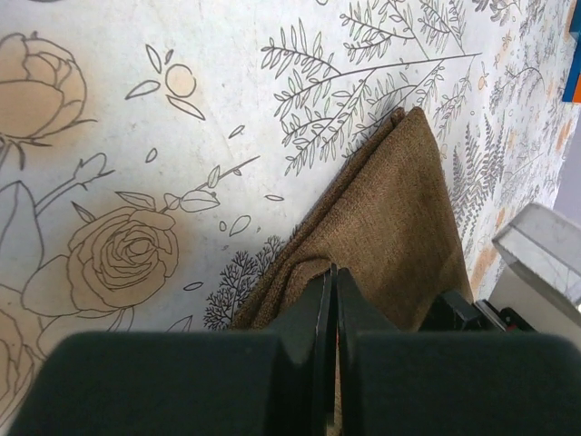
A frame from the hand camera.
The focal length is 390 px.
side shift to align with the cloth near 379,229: 2 centimeters right
